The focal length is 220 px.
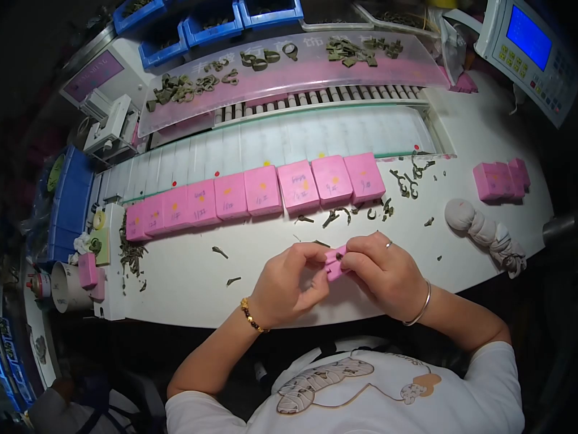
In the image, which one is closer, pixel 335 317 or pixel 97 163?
pixel 335 317

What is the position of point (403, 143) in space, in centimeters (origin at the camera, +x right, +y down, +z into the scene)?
(21.9, -13.8, 36.3)

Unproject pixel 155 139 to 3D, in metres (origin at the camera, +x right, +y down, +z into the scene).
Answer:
(-0.323, -0.191, 0.447)

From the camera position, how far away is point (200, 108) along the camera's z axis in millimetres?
325

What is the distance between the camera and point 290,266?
0.787 feet

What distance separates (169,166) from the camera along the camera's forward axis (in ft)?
1.338

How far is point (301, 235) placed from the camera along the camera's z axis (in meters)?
0.353

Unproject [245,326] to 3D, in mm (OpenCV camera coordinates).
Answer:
(-55, 143, 261)

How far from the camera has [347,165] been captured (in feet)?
1.104

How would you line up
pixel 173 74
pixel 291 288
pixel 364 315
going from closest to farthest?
pixel 291 288 → pixel 364 315 → pixel 173 74

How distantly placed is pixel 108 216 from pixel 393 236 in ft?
1.839

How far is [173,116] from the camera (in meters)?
0.332

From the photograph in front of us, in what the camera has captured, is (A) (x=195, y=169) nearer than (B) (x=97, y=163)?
Yes

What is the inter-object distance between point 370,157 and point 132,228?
1.499ft

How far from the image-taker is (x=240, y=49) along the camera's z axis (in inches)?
13.59

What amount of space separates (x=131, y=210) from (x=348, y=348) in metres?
0.524

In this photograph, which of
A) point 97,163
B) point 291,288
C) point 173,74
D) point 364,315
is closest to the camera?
point 291,288

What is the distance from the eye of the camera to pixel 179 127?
1.443 ft

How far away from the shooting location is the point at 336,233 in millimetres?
347

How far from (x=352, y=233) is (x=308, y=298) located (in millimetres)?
141

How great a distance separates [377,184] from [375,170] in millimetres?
24

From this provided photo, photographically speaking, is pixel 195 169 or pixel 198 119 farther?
pixel 198 119

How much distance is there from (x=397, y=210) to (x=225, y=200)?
286 millimetres
